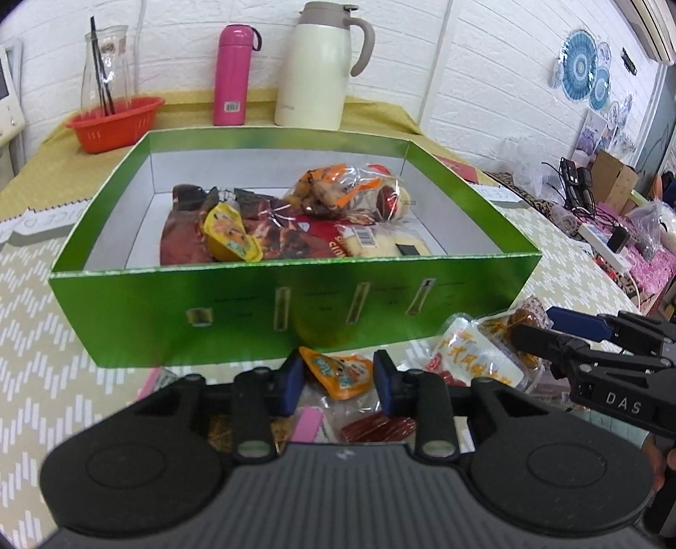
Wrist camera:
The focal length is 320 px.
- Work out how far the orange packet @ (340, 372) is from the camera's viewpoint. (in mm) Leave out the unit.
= 150
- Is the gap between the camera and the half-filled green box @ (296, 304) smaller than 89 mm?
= No.
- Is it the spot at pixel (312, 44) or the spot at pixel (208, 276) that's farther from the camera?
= spot at pixel (312, 44)
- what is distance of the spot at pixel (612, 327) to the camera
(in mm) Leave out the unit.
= 164
